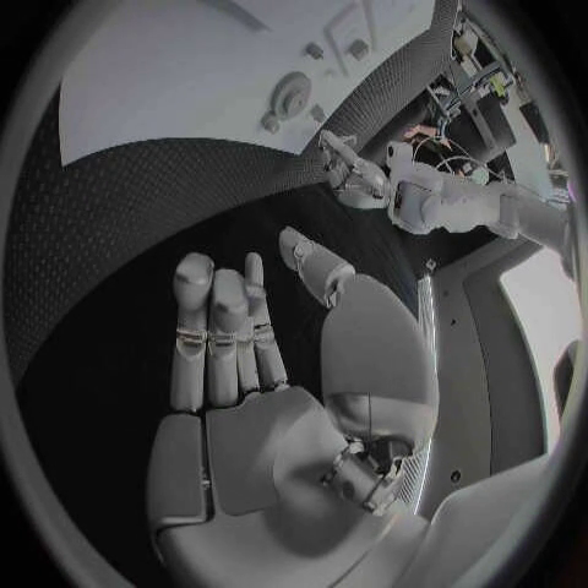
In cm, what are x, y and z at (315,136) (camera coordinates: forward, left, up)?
(30.6, -6.0, 28.4)

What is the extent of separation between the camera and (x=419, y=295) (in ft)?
7.076

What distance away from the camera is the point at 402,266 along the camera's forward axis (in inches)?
77.93

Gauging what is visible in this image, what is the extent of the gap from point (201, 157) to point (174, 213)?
86 mm

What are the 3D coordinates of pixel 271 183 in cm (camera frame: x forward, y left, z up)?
(36.5, 4.2, 21.4)

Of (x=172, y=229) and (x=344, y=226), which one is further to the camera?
(x=344, y=226)

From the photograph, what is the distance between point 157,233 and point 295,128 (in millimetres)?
272

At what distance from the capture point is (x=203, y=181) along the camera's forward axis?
0.207m

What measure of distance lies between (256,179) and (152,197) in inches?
8.34

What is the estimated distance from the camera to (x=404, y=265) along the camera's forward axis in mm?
2046

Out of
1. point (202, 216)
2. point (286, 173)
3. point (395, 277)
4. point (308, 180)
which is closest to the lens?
point (202, 216)

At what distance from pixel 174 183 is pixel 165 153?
1.71 inches

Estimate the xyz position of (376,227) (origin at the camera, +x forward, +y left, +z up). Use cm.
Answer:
(170.2, -101.9, 61.8)

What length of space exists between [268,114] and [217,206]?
0.169 metres

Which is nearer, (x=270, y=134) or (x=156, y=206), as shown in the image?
(x=156, y=206)

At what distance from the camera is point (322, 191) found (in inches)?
49.12

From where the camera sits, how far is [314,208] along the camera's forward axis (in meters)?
1.152

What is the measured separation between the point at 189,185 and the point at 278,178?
24.1 cm

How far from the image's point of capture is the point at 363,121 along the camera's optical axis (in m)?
0.358

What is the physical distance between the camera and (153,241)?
0.209 m

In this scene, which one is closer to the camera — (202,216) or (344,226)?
(202,216)

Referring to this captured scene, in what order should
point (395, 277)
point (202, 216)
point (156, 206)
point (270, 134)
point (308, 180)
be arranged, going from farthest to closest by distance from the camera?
point (395, 277) → point (308, 180) → point (202, 216) → point (270, 134) → point (156, 206)

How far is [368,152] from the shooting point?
3.654ft
